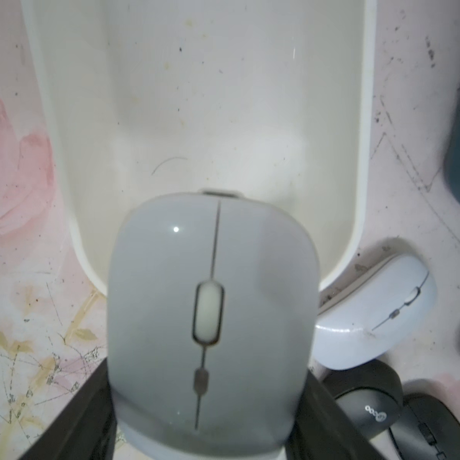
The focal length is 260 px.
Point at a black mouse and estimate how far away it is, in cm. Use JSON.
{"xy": [366, 390], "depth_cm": 20.8}
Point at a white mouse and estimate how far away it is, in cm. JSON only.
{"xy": [373, 313], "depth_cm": 19.6}
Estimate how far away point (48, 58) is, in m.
0.129
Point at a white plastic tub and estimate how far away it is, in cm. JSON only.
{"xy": [194, 94], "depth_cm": 18.3}
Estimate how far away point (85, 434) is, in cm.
6.8
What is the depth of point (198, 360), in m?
0.067
